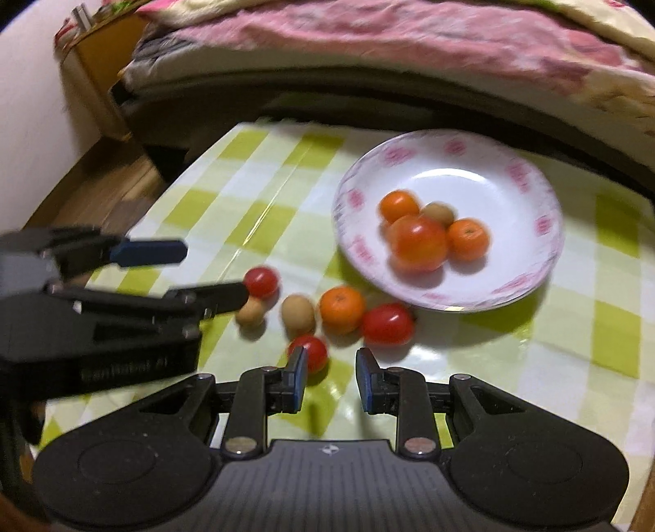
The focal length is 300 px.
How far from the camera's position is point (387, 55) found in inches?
8.76

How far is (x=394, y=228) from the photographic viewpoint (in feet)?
0.68

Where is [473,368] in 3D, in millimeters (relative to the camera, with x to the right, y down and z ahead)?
(98, 57, 189)

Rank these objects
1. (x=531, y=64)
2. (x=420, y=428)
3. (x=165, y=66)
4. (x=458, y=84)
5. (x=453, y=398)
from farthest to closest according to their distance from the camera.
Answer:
(x=165, y=66), (x=458, y=84), (x=531, y=64), (x=453, y=398), (x=420, y=428)

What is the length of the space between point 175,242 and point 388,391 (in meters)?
0.16

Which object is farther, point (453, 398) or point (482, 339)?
point (482, 339)

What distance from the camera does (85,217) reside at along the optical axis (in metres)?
0.95

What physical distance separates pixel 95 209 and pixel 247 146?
41.01 inches

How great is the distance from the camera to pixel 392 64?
246mm

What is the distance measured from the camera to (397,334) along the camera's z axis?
0.19 metres

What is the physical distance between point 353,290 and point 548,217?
0.17 metres

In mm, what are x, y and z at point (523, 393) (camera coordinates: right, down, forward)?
(133, 74, 170)

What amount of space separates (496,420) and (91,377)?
12.1 cm

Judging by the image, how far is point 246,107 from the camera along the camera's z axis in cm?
40.9

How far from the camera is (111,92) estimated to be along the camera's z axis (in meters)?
0.56

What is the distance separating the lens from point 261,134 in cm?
37.5

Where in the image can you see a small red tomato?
(313,352)

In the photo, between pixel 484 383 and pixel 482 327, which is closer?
pixel 484 383
